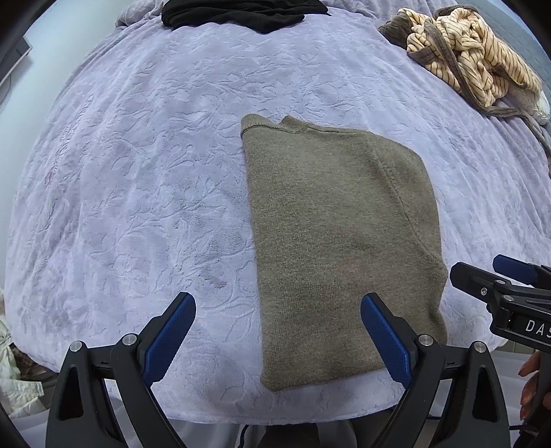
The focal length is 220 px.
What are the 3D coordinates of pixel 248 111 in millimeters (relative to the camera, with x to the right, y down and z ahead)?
(-39, -164, 283)

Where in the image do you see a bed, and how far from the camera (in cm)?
(135, 190), 24.2 cm

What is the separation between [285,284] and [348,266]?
0.065 m

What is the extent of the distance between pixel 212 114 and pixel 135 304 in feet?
0.901

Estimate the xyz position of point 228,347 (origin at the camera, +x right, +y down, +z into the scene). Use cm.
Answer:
(-4.8, 12.4, 18.9)

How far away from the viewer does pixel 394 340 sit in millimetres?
68

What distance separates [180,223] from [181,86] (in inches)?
9.96

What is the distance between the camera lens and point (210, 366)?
17.9 cm

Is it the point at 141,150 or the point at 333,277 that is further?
the point at 141,150

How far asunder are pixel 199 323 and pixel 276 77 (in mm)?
377

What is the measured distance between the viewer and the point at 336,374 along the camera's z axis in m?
0.165

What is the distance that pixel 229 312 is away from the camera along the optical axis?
20.2 cm

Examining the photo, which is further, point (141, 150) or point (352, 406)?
point (141, 150)

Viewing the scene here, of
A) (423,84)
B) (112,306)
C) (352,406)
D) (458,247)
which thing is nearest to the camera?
(352,406)

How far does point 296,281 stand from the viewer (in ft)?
0.633

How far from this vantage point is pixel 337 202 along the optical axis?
223 millimetres

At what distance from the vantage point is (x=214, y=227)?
231mm

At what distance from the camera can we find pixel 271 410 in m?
0.162
